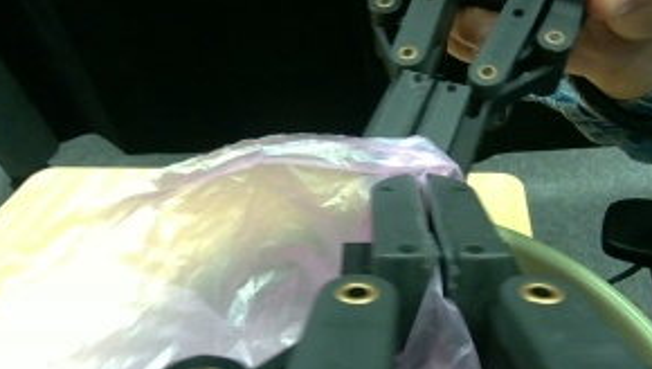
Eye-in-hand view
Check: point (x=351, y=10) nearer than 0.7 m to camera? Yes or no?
no

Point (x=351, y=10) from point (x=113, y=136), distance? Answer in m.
0.87

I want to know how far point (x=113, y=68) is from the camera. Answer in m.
1.40

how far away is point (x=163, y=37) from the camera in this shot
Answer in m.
1.30

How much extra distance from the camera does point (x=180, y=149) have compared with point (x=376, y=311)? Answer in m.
1.50

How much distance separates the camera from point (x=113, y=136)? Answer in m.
1.58

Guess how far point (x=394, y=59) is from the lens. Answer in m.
0.16

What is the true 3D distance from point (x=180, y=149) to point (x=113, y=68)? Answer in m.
0.29

